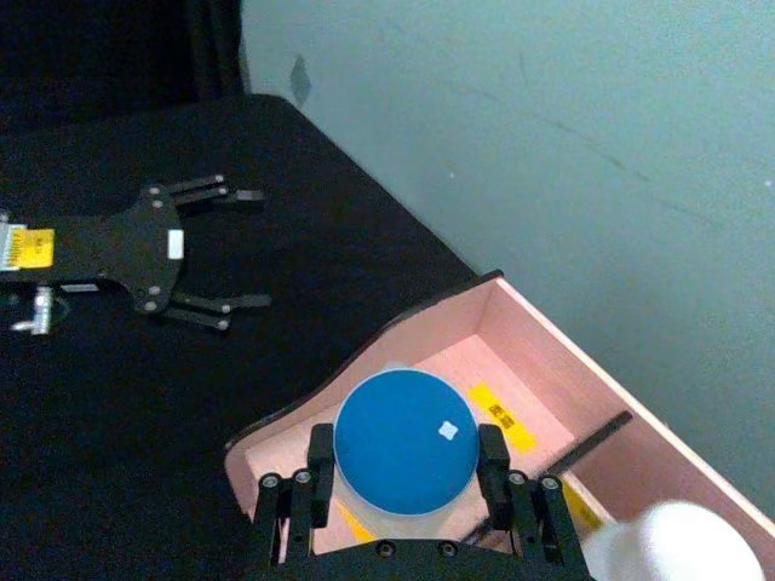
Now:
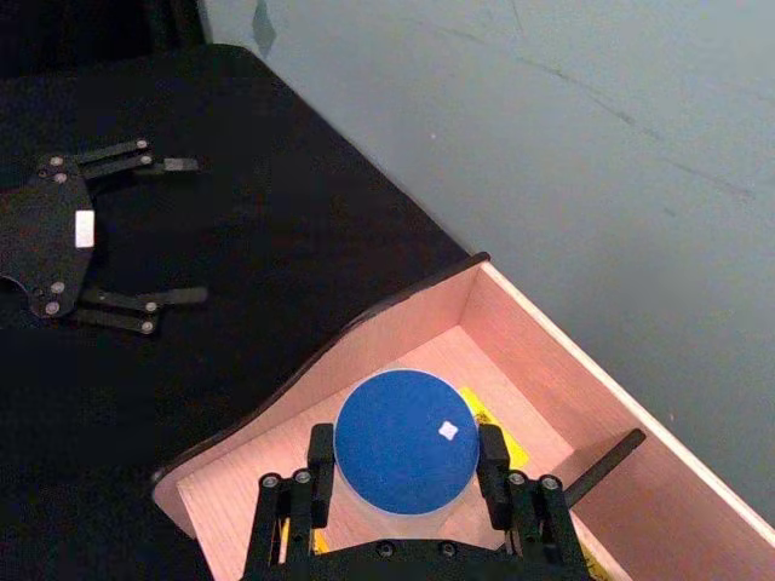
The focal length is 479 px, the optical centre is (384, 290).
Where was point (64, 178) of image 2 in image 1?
[160, 204]
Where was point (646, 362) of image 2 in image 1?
[642, 375]
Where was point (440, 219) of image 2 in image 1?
[458, 250]
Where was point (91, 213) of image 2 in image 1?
[180, 232]
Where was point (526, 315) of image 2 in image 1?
[534, 321]
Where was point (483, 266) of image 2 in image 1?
[498, 281]
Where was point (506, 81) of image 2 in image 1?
[517, 131]
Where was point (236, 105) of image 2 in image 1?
[276, 147]
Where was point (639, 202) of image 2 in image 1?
[631, 233]
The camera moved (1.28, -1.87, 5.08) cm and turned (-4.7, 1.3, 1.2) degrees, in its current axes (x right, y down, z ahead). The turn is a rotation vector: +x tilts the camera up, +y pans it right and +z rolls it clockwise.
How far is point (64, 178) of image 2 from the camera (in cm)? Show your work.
In image 1: (160, 204)
Lens distortion: small
With the camera's turn undone = (160, 204) rotated by (4.7, -1.3, -1.2) degrees = (140, 167)
Shift in x = 140 - 64 = 76 px
Pixels from centre = 140 - 384 = -244 px
Depth = (focal length · move right - pixels from centre · move ahead) / shift = (479 · 1.28 - (-244) · 5.08) / 76 = (613.12 - (-1239.52)) / 76 = 1852.64 / 76 = 24.4 cm
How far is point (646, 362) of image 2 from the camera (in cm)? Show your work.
In image 1: (642, 375)
Lens distortion: small
With the camera's turn undone = (642, 375) rotated by (4.7, -1.3, -1.2) degrees = (627, 329)
Shift in y = 329 - 362 = -33 px
Pixels from centre = 329 - 290 = 39 px
Depth = (focal length · move down - pixels from centre · move ahead) / shift = (479 · (-1.87) - 39 · 5.08) / (-33) = (-895.73 - 198.12) / (-33) = -1093.85 / (-33) = 33.1 cm
